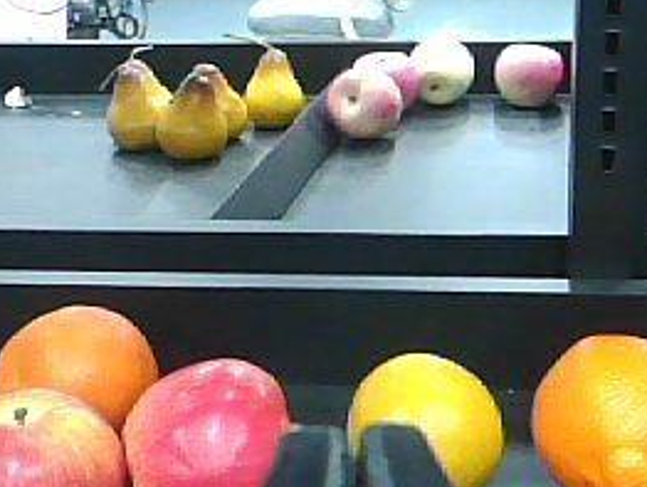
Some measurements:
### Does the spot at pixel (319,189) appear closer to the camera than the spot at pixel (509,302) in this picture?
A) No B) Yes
A

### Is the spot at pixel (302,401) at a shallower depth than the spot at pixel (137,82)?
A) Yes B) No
A

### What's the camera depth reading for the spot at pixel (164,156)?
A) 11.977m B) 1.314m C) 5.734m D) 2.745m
B

